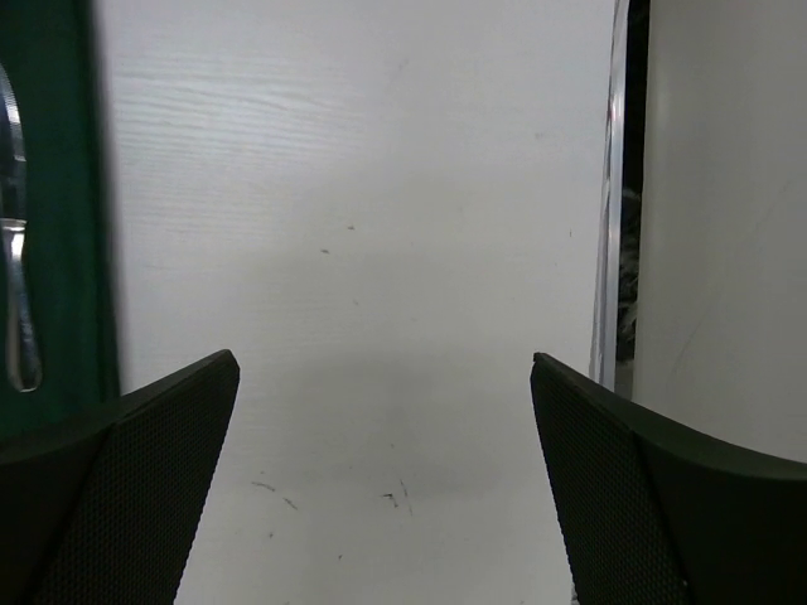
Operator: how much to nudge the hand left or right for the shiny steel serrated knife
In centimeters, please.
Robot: For the shiny steel serrated knife: 21.4 centimeters to the left.
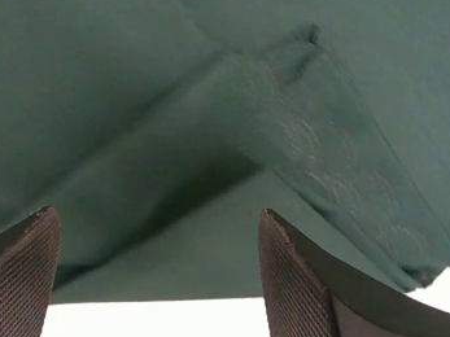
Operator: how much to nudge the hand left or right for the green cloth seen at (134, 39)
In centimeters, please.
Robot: For the green cloth: 1.7 centimeters to the left.
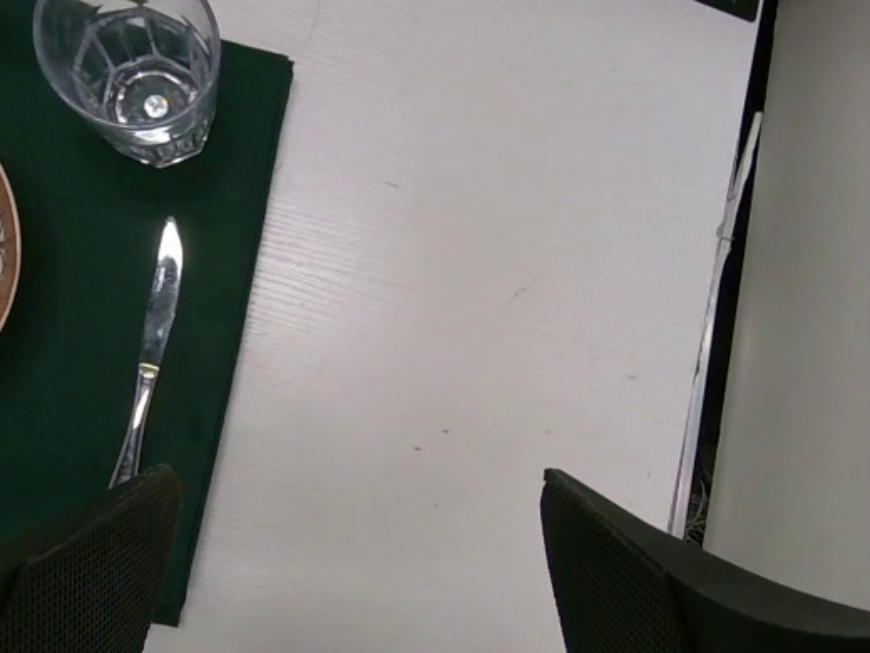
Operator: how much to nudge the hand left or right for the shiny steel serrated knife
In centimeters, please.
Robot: For the shiny steel serrated knife: 13.0 centimeters to the left.
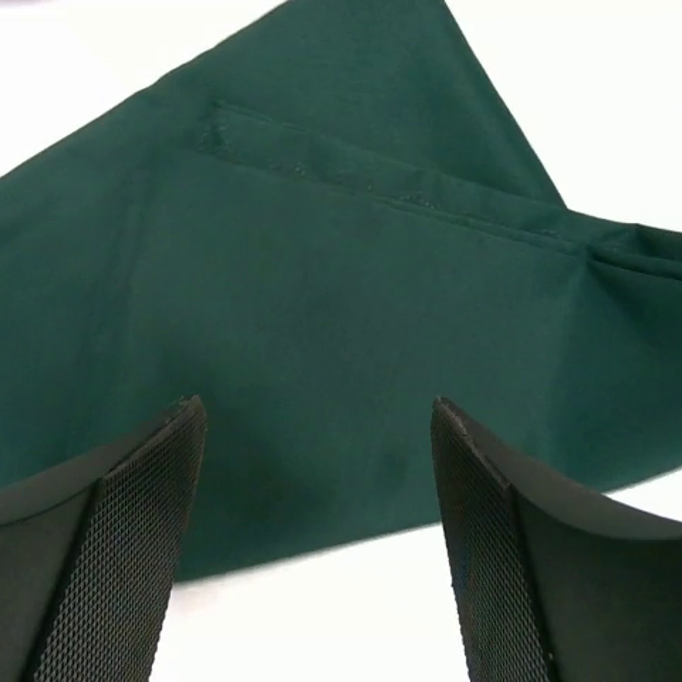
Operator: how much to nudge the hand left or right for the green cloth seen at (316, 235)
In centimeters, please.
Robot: For the green cloth: 0.8 centimeters to the left.
